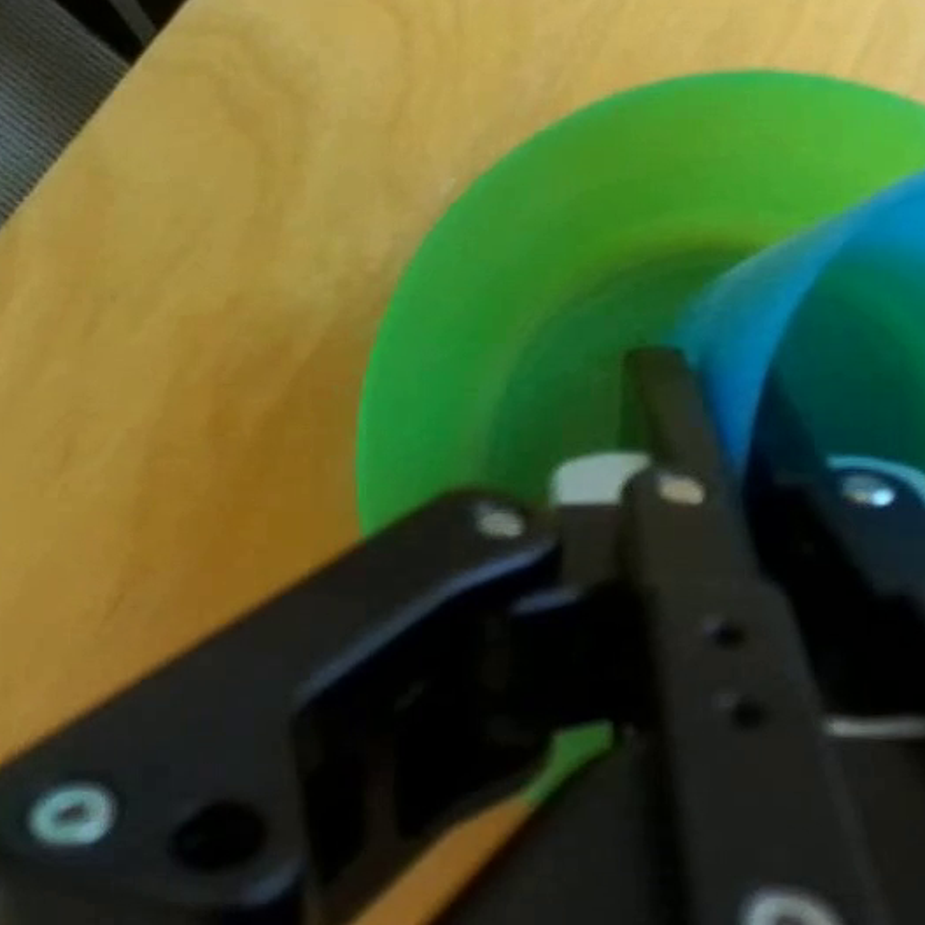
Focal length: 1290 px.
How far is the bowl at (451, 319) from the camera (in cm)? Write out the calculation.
Physical size ≈ 9.4 cm
Edges: (355, 471), (833, 79)
Size in the image = sqrt((833 - 355)^2 + (471 - 79)^2) = 618 px
Depth = focal length * physical size / size in the image = 1290 * 9.4 / 618 = 19.6 cm
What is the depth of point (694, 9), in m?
0.252
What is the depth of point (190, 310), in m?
0.247
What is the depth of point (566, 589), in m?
0.120
